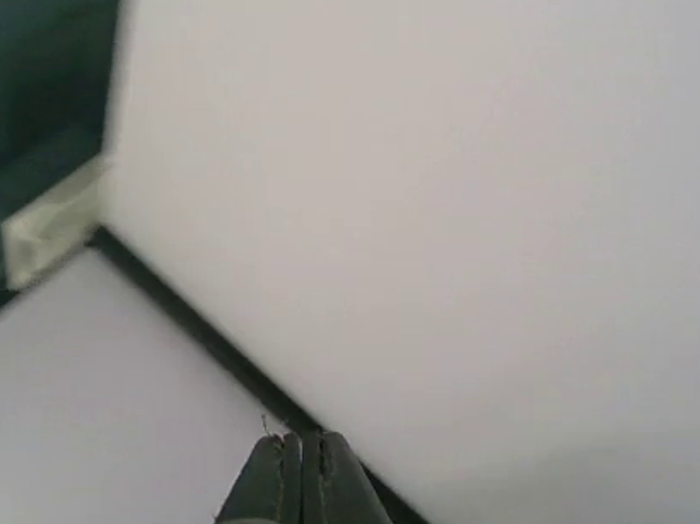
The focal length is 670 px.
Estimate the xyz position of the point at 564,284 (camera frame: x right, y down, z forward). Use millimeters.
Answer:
(154, 16, 503)

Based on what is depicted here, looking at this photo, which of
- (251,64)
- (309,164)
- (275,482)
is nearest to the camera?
(275,482)

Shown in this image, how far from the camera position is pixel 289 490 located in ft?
0.244

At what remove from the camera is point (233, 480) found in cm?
85.8

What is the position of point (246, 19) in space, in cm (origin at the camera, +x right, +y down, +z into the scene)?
(-7.9, -18.7, 50.2)

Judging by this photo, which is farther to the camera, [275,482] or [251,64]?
[251,64]

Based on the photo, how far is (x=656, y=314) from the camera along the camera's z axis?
1.553 feet

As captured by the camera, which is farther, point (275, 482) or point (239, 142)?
point (239, 142)

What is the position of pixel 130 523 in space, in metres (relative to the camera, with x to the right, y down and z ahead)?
(-0.261, 0.311, 0.782)

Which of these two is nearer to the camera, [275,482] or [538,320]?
[275,482]

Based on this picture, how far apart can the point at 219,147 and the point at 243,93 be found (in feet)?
0.278

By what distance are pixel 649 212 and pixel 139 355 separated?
0.661 metres

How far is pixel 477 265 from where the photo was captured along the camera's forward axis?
1.770 feet

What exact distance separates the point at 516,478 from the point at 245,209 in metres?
0.391

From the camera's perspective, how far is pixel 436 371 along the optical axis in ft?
2.185

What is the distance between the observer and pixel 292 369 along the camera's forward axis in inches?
33.18

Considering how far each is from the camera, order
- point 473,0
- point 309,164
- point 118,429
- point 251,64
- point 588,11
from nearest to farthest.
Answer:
point 588,11 → point 473,0 → point 251,64 → point 309,164 → point 118,429

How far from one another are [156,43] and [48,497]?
536 mm

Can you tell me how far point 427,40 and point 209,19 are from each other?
7.80 inches

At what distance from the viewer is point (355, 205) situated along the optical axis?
0.572m

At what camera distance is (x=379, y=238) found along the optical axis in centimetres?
58.6

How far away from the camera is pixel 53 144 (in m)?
3.954

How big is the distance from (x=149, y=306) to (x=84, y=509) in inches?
10.67
